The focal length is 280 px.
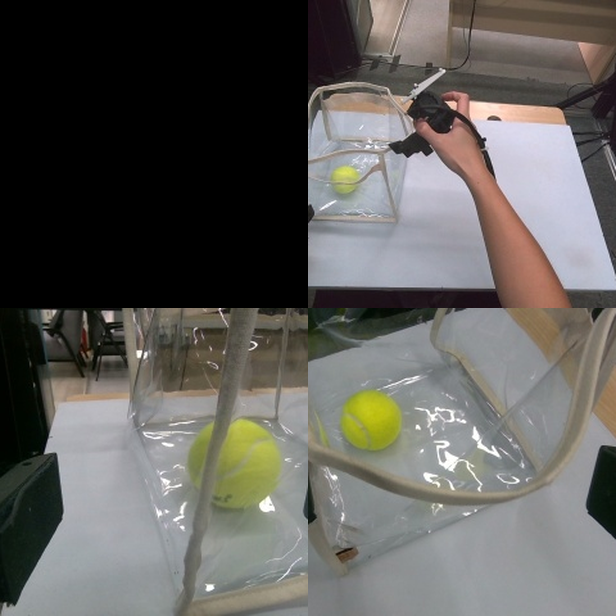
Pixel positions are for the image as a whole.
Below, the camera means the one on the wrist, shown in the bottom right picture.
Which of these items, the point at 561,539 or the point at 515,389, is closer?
the point at 561,539

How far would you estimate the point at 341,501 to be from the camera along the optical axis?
0.983 feet

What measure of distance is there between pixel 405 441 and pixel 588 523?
225 millimetres

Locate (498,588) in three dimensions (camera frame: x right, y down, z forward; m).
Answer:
(0.035, 0.126, 0.282)

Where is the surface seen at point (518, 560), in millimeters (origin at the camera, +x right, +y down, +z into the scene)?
(58, 101, 295)

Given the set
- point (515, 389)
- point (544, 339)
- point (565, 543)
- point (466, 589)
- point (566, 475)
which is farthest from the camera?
point (544, 339)

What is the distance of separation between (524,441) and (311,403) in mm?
280

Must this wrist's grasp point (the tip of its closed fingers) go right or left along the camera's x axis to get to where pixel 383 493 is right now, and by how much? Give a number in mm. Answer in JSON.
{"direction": "left", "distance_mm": 85}

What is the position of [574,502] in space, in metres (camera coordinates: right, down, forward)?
(0.123, 0.045, 0.326)

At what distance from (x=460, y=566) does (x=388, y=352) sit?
1.013 ft

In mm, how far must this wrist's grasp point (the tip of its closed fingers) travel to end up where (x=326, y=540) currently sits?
127

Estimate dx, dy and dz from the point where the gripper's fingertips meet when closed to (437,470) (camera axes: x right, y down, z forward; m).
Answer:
(-0.025, 0.003, 0.213)

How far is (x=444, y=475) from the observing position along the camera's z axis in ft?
1.06

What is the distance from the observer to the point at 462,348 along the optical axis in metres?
0.41

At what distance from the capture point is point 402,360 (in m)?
0.39

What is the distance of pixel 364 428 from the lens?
28.8 centimetres

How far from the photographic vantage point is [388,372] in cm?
38.2

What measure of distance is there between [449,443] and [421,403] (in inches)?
2.73

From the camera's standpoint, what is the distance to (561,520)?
1.037 ft

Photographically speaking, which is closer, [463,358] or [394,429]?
[394,429]

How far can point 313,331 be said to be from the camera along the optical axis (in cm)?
40.3

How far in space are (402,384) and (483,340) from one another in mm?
139

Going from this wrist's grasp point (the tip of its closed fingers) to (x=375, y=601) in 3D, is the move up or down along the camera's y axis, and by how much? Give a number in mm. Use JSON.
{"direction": "down", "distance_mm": 131}

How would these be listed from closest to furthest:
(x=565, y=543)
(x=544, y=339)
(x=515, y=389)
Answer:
(x=565, y=543)
(x=515, y=389)
(x=544, y=339)

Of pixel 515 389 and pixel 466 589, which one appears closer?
pixel 466 589

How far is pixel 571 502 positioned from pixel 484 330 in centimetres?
27.5

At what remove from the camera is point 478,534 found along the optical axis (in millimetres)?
302
